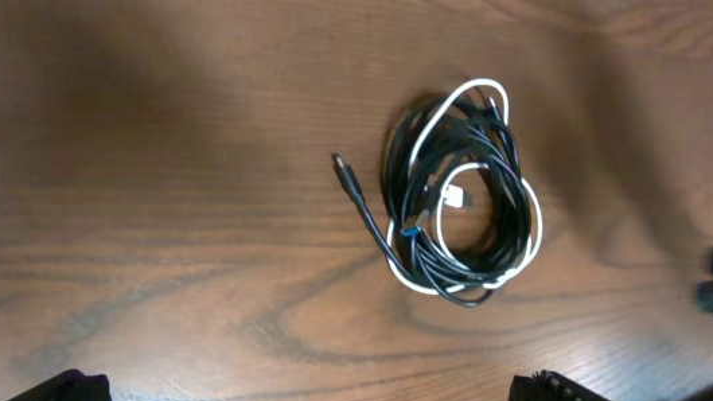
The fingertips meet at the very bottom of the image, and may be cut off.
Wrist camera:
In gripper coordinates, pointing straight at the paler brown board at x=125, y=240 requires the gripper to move down.
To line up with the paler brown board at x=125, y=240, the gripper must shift left.
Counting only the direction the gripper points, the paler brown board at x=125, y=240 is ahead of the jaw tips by 13.2 cm.
